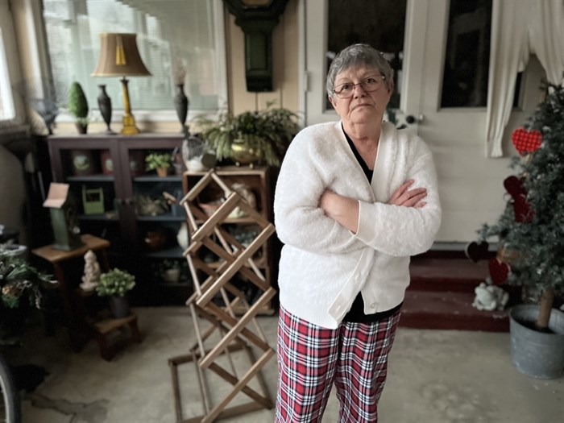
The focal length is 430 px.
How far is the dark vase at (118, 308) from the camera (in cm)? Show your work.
Endpoints: (119, 295), (119, 318)
Physical span ≈ 13.0 cm
Span in the image = 318 − 295 = 23 px
Distance from the camera = focal length × physical span / span in the image = 430 × 13.0 / 23 = 243.0 cm
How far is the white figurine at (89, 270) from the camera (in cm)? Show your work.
Endpoints: (91, 250), (86, 291)
Physical span ≈ 23.9 cm
Span in the image = √((91 − 86)² + (291 − 250)²) = 41 px
Distance from the camera = focal length × physical span / span in the image = 430 × 23.9 / 41 = 250.7 cm
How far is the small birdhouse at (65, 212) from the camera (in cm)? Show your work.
Endpoints: (53, 182), (69, 250)
Physical span ≈ 40.4 cm
Span in the image = √((69 − 53)² + (250 − 182)²) = 70 px
Distance from the camera = focal length × physical span / span in the image = 430 × 40.4 / 70 = 248.2 cm
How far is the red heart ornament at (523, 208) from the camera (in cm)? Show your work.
Endpoints: (522, 194), (522, 222)
Physical span ≈ 13.6 cm
Span in the image = 222 − 194 = 28 px
Distance from the camera = focal length × physical span / span in the image = 430 × 13.6 / 28 = 208.9 cm
